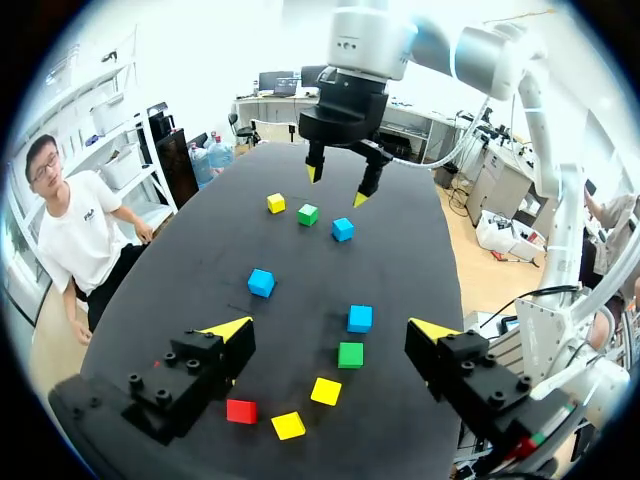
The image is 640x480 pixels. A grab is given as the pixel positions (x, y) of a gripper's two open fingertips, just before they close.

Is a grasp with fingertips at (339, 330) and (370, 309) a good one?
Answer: Yes

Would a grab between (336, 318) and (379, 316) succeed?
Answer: Yes

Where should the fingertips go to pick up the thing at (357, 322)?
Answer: [[340, 319], [375, 323]]

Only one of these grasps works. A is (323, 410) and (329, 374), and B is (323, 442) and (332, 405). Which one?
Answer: A

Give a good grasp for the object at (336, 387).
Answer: [[306, 386], [344, 397]]

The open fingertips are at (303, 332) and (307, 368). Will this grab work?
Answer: No

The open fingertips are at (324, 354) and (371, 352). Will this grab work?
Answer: Yes

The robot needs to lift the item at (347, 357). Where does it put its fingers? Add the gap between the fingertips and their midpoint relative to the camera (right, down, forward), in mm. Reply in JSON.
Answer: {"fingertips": [[329, 357], [367, 357]], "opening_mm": 52, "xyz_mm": [26, 154, 255]}

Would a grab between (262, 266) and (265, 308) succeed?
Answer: Yes

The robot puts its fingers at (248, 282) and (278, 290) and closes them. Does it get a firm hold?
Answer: Yes

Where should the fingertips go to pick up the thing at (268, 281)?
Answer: [[244, 281], [282, 290]]

